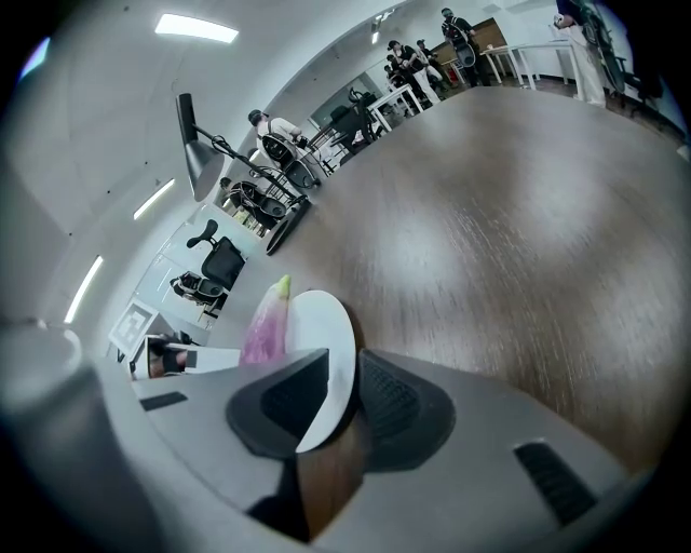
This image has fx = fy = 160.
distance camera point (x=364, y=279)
0.158 meters.
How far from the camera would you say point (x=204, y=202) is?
3.600 meters.
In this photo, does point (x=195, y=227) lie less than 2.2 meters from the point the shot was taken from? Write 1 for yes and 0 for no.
0
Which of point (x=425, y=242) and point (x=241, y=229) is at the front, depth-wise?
Point (x=425, y=242).
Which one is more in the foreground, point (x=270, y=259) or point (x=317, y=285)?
Point (x=317, y=285).
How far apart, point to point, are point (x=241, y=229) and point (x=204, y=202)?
1.410 meters.
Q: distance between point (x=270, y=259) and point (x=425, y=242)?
0.425 meters.
